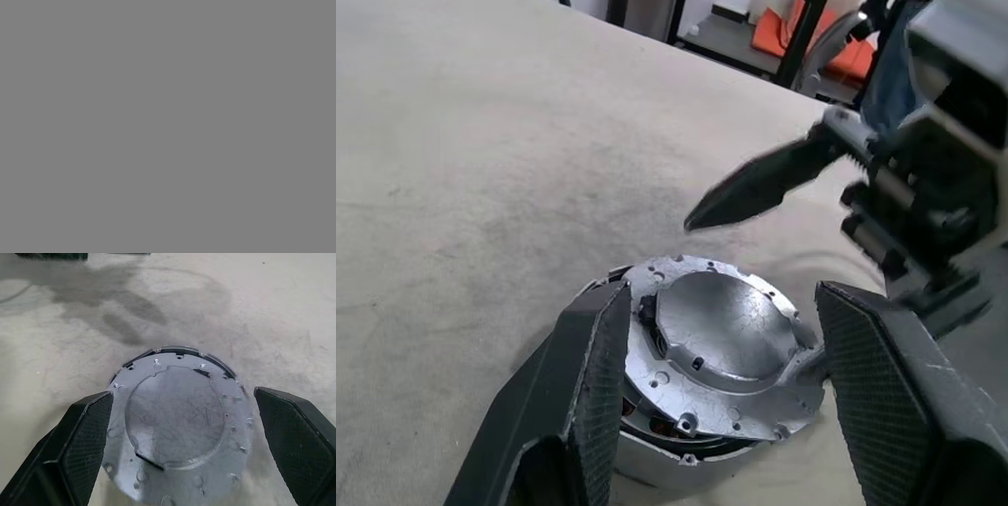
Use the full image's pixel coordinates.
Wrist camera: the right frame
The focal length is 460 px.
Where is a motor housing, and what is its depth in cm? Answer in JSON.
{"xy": [659, 442], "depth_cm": 14.0}
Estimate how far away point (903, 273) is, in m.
0.178
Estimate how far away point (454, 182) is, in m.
0.248
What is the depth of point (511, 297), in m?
0.200
